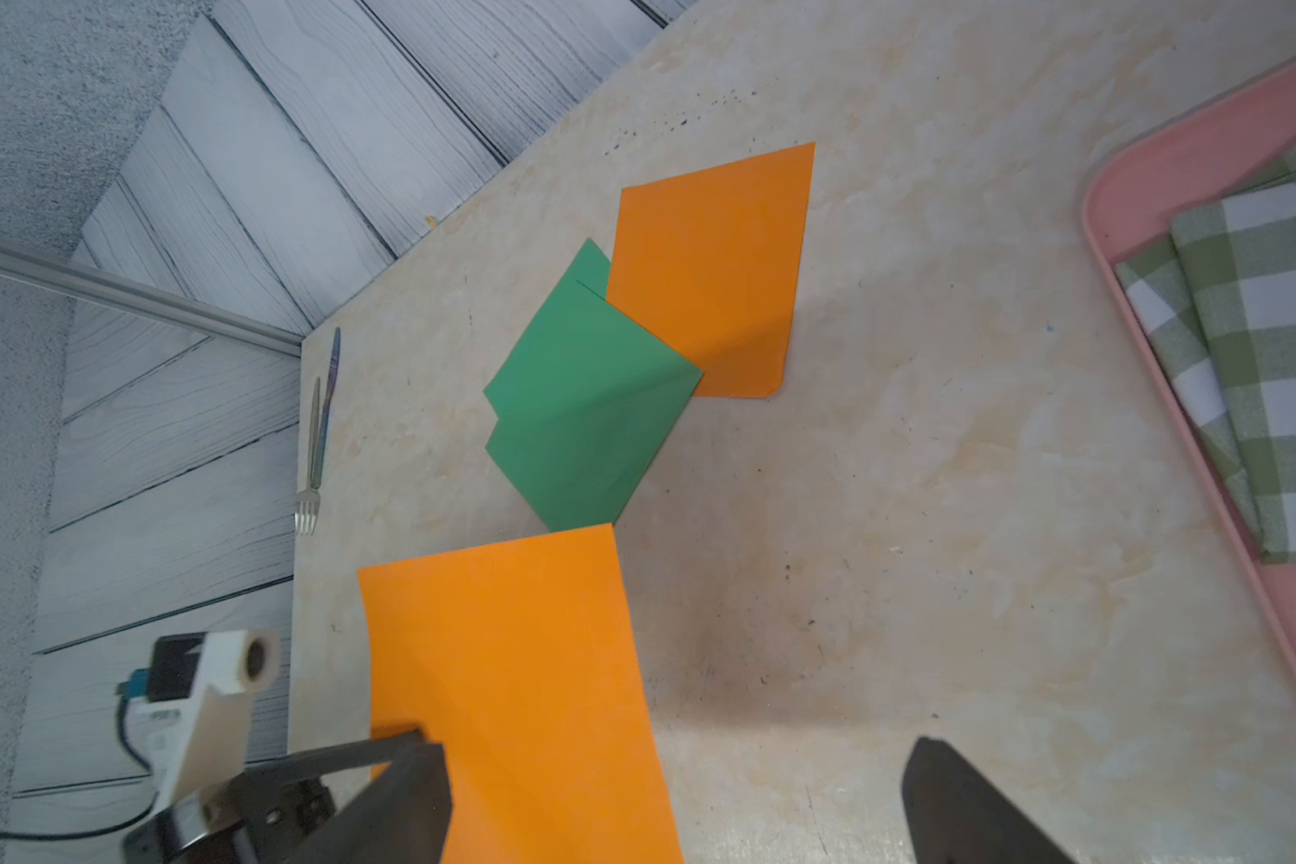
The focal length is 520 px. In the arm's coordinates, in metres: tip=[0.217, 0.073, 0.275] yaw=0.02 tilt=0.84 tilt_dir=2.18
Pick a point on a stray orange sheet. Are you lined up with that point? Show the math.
Stray orange sheet: at (709, 242)
Where the gripper would land if it went straight down: (921, 621)
Error right in the picture ≈ -0.140 m
Error up in the picture ≈ 0.276 m
Picture right, in the arm's axes = (cos(yaw), sin(yaw)) = (cos(0.02), sin(0.02)) = (1.000, 0.020)
Picture up, in the arm's axes = (-sin(yaw), cos(yaw)) = (-0.020, 1.000)
Move = error right · picture right + error up · picture up = -0.140 · (1.000, 0.020) + 0.276 · (-0.020, 1.000) = (-0.146, 0.273) m
Target = tip + move = (0.217, 0.073) + (-0.146, 0.273) = (0.071, 0.346) m
Distance to move = √((-0.146)² + 0.273²) = 0.310 m
Lined up (within 0.02 m)? 0.310 ≥ 0.02, so no
